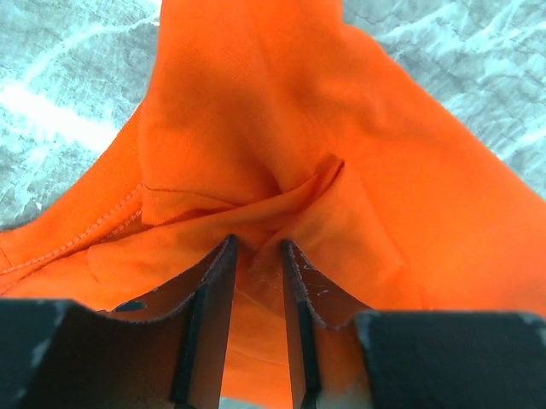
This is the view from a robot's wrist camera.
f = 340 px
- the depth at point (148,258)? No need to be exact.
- 0.14 m
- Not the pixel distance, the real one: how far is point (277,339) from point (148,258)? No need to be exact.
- 0.08 m
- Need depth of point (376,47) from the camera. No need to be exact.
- 0.13 m
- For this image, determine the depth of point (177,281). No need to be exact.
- 0.09 m
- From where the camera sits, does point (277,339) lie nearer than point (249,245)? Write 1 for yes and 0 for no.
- 0
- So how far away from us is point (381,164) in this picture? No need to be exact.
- 0.16 m
